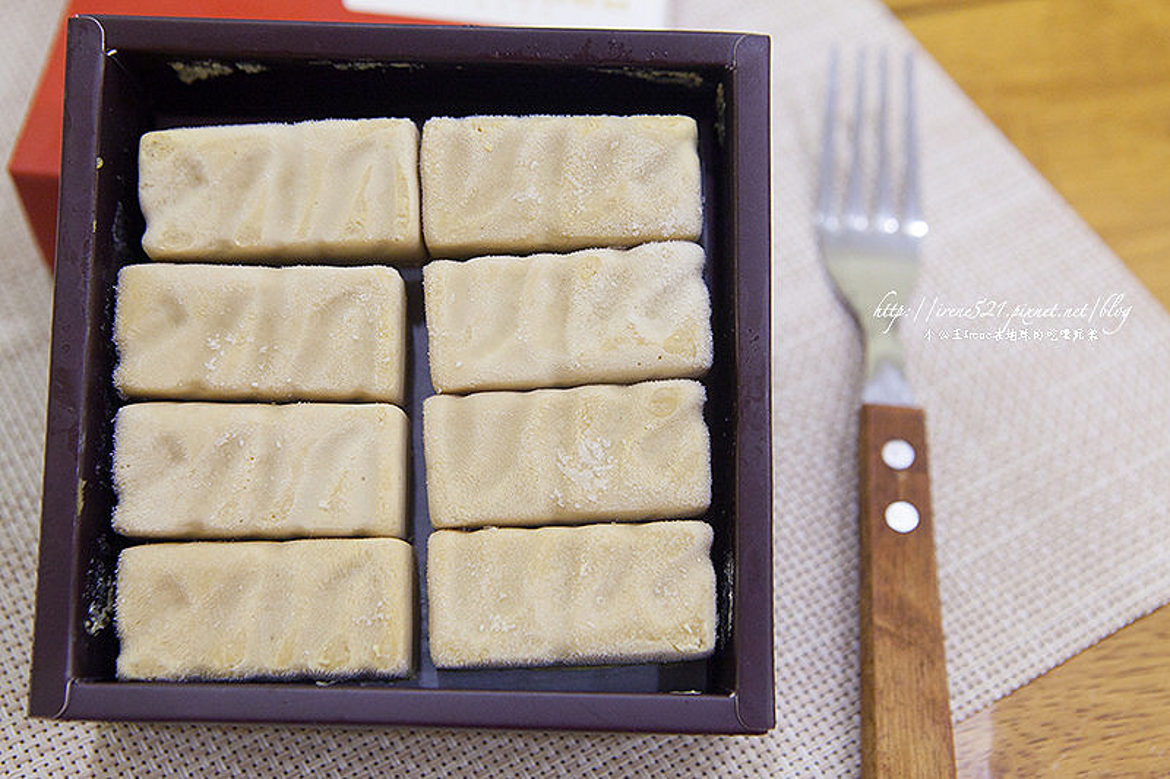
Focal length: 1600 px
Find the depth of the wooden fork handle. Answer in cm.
34
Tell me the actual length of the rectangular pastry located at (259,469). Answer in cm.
6
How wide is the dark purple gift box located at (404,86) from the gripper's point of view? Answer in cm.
16
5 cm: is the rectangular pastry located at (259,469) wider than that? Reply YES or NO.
NO
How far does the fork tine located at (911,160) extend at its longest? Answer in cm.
4
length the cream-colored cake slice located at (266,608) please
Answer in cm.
6
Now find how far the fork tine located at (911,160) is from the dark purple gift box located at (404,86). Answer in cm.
12
